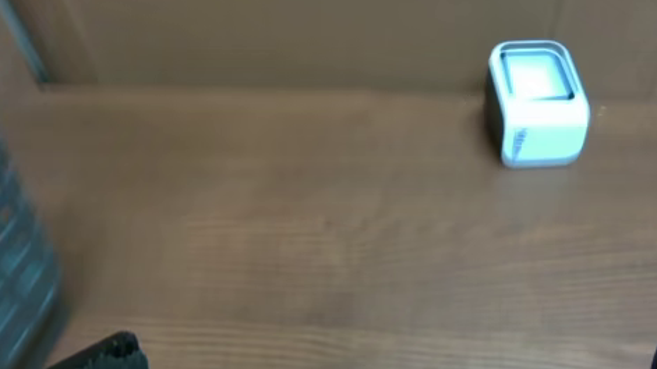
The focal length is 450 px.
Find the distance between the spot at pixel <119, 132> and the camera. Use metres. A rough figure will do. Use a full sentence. Measured from the camera, the spot at pixel <119, 132> is 0.59m away.
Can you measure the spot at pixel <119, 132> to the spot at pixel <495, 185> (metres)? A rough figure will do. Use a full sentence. As the crow flies, the spot at pixel <119, 132> to the spot at pixel <495, 185> is 0.46m.
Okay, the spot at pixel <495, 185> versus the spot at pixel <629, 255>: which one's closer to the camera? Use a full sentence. The nearer to the camera, of the spot at pixel <495, 185> and the spot at pixel <629, 255>, is the spot at pixel <629, 255>.
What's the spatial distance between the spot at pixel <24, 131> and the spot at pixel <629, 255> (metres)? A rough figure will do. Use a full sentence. The real-world distance between the spot at pixel <24, 131> and the spot at pixel <629, 255> is approximately 0.70m.
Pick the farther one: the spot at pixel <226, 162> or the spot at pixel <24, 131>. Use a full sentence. In terms of distance to the camera, between the spot at pixel <226, 162> and the spot at pixel <24, 131> the larger belongs to the spot at pixel <24, 131>.
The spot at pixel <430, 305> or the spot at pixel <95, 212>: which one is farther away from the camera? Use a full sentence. Ranking the spot at pixel <430, 305> and the spot at pixel <95, 212> by depth, the farther comes out as the spot at pixel <95, 212>.
